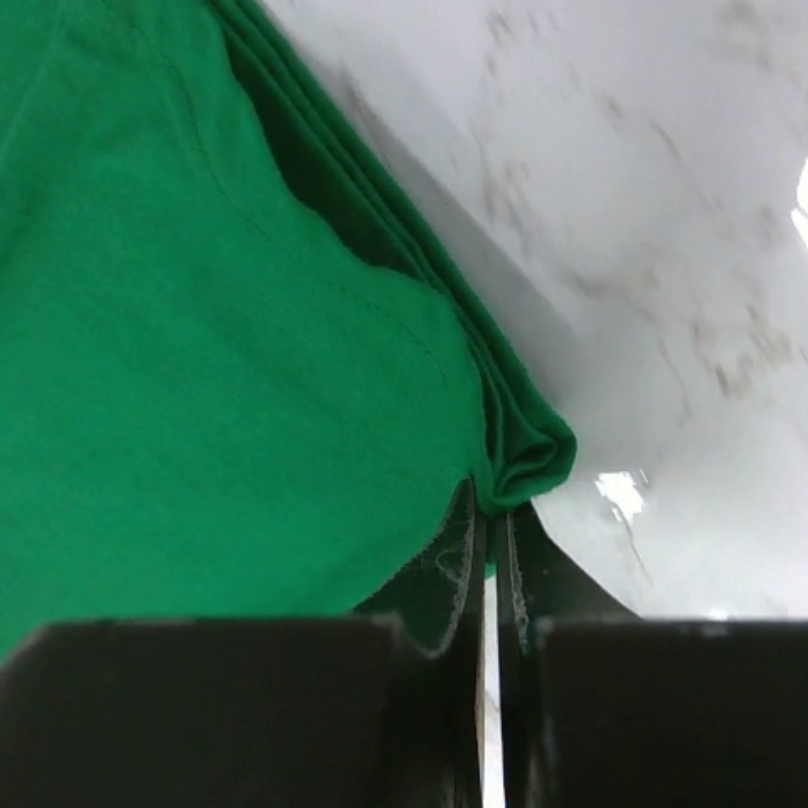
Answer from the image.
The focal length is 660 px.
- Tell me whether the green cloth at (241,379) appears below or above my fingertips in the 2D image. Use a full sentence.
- The green cloth at (241,379) appears above the fingertips in the 2D image.
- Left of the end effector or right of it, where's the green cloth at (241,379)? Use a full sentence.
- Relative to the gripper, the green cloth is on the left.
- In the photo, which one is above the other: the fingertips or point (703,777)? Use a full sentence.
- In the photo, the fingertips are above point (703,777).
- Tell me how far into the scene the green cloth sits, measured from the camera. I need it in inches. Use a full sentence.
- The scene depth at the green cloth is 6.1 inches.
